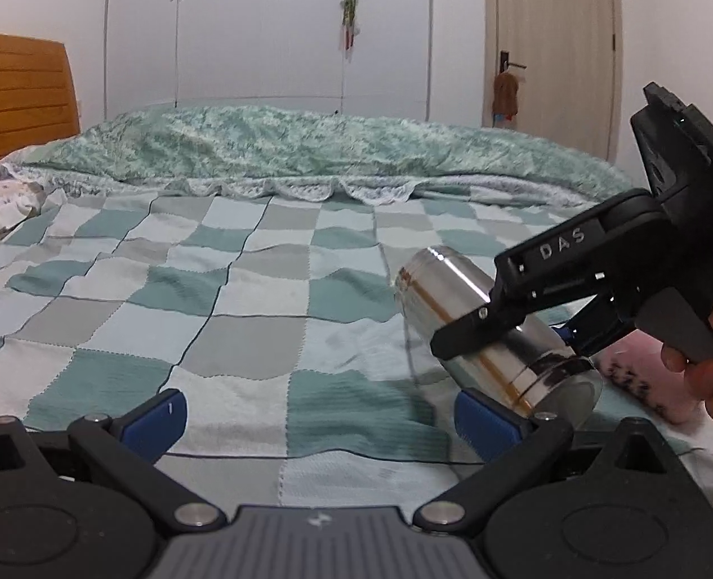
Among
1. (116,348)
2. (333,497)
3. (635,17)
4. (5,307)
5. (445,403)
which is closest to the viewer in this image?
(333,497)

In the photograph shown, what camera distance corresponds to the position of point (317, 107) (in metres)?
1.97

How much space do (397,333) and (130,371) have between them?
0.776 ft

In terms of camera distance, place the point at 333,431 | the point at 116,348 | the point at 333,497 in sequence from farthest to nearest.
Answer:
the point at 116,348, the point at 333,431, the point at 333,497

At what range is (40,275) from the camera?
43.1 centimetres

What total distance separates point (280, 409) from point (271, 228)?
45.5cm

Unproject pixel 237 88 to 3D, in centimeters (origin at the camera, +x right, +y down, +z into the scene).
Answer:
(-58.2, -102.0, 189.4)

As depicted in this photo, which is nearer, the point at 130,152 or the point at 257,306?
the point at 257,306

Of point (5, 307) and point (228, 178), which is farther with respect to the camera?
point (228, 178)

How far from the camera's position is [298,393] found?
287mm

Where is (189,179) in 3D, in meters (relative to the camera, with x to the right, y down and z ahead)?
(-0.382, -0.256, 0.897)

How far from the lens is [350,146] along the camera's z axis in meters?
0.98

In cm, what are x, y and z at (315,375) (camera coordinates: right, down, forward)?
(-3.0, 6.4, 30.9)

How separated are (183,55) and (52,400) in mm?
2112

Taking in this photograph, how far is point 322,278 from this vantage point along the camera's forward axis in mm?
498

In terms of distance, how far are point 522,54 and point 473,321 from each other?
2.28 metres

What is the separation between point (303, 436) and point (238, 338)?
0.517ft

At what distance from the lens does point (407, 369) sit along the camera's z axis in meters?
0.34

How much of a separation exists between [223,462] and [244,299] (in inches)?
9.45

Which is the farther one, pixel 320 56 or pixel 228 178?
pixel 320 56

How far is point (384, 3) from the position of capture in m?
1.76

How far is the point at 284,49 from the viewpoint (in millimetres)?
1832

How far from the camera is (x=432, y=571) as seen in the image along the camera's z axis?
0.164 ft
